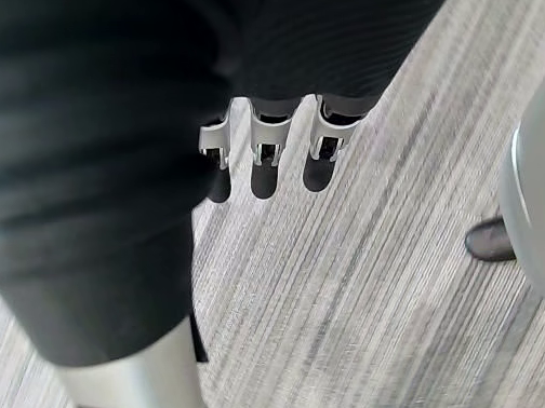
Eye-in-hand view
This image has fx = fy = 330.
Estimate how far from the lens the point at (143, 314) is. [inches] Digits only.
2.4
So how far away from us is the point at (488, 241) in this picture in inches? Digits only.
20.6
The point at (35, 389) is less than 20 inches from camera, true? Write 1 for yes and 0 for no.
0
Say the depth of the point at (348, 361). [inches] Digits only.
22.4
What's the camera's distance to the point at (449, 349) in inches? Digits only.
21.0
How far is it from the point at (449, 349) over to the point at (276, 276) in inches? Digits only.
11.6
